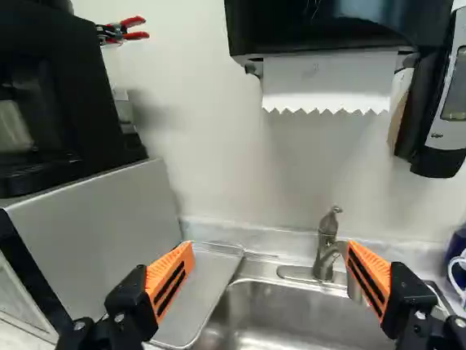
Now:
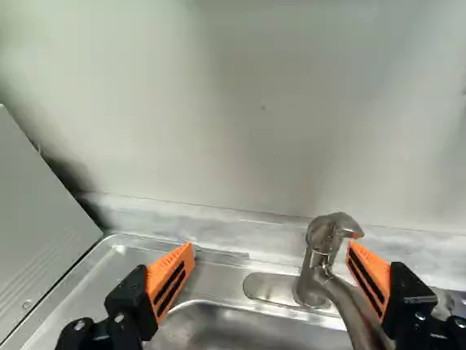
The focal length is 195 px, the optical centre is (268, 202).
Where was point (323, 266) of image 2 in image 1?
[329, 244]
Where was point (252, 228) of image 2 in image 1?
[282, 235]
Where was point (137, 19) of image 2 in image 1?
[242, 128]
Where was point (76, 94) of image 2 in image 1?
[196, 155]
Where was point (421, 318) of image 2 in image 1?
on the gripper
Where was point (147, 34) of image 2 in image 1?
[245, 133]
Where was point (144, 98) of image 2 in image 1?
[234, 159]
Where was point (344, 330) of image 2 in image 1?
[344, 296]
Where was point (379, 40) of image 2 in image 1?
[346, 140]
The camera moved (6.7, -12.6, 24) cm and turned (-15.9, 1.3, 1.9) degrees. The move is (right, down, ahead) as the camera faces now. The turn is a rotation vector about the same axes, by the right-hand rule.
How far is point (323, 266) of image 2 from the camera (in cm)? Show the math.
Match in image 1: (329, 244)
Lens distortion: small
With the camera's turn undone = (329, 244) rotated by (15.9, -1.3, -1.9) degrees = (323, 187)
Parallax in y = 187 - 266 = -79 px
Pixels from centre = 187 - 202 = -15 px
Depth = (focal length * move down - pixels from centre * move ahead) / parallax = (195 * (-12.6) - (-15) * 24) / (-79) = (-2457 - (-360)) / (-79) = -2097 / (-79) = 26.5 cm
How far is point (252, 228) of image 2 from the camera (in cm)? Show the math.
Match in image 1: (282, 235)
Lens distortion: small
With the camera's turn undone = (282, 235) rotated by (15.9, -1.3, -1.9) degrees = (278, 180)
Parallax in y = 180 - 228 = -48 px
Pixels from centre = 180 - 202 = -22 px
Depth = (focal length * move down - pixels from centre * move ahead) / parallax = (195 * (-12.6) - (-22) * 24) / (-48) = (-2457 - (-528)) / (-48) = -1929 / (-48) = 40.2 cm
